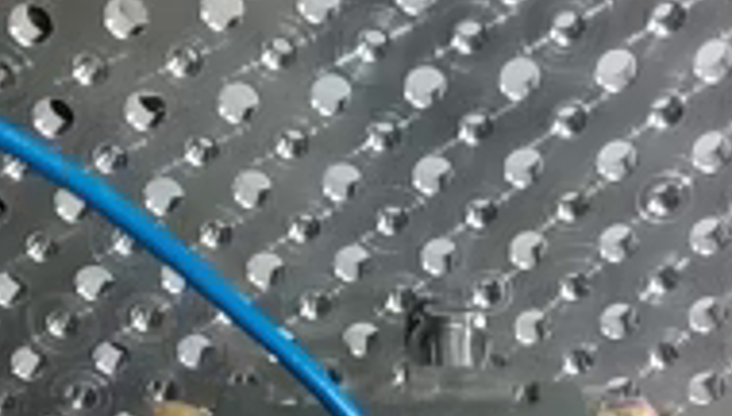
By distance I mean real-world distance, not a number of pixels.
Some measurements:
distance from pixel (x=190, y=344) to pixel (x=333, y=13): 0.088 m
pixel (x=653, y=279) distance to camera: 0.268 m
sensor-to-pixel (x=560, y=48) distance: 0.243 m
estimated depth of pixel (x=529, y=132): 0.250 m
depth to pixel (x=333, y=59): 0.245 m
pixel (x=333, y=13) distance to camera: 0.242 m
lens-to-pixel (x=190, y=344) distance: 0.276 m
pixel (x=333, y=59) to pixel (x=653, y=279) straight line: 0.090 m
